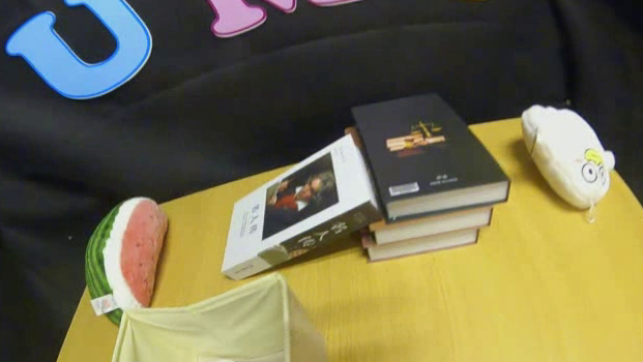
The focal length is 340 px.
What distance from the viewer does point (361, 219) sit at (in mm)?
440

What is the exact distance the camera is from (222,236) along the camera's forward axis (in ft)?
2.145

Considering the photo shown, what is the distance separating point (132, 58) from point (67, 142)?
317 millimetres

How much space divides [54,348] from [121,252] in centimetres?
74.9

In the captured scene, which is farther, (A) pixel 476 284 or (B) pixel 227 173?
(B) pixel 227 173

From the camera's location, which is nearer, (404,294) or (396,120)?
(404,294)

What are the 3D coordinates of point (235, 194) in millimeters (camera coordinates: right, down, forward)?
(-196, 35, 763)

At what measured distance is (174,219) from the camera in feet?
2.531

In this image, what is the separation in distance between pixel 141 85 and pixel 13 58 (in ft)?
1.190

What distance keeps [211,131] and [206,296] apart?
45.5cm

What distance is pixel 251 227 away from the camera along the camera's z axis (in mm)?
552

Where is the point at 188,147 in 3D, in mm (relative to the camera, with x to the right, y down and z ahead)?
(-319, -105, 796)

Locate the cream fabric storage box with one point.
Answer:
(217,331)

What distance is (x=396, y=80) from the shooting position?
30.18 inches

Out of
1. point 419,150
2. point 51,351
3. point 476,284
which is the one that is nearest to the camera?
point 476,284

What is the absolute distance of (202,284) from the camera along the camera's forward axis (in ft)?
1.805

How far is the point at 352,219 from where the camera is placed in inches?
17.39

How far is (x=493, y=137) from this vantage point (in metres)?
0.676
